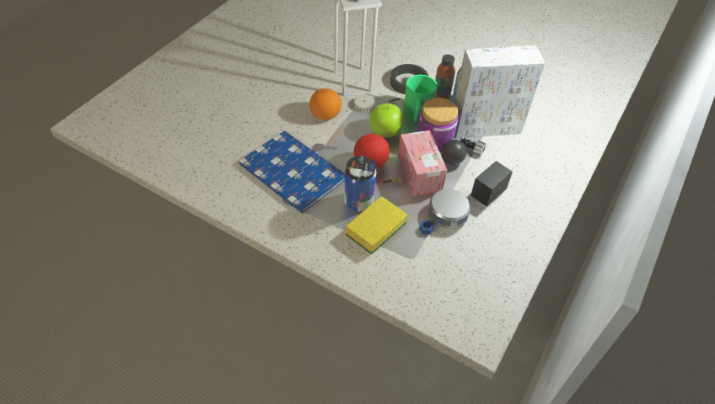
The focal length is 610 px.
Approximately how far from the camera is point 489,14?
1768 millimetres

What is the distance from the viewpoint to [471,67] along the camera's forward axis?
127.7cm

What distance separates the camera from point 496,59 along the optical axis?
4.241 feet

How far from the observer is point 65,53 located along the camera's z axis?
8.586 feet

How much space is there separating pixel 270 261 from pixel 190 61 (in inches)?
27.52

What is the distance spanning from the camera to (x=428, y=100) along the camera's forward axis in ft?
4.488

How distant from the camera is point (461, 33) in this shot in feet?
5.590

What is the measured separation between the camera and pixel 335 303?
1.886m

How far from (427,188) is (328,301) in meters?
0.716

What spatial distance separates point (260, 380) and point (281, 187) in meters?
0.687

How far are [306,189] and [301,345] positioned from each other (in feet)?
2.189

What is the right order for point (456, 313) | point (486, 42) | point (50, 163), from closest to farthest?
point (456, 313) < point (486, 42) < point (50, 163)

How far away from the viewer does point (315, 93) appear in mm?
1419

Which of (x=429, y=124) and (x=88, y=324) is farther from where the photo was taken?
(x=88, y=324)

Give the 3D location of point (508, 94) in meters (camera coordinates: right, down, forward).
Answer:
(0.332, -0.237, 1.347)

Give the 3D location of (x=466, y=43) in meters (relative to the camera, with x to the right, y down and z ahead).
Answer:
(0.300, -0.436, 1.675)

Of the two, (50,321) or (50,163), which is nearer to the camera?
(50,321)

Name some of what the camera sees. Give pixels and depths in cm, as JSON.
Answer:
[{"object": "can", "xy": [448, 208], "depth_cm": 125.0}, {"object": "gear", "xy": [363, 103], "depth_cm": 147.9}, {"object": "box", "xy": [491, 183], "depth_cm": 127.1}, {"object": "jar", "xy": [359, 183], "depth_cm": 120.8}]
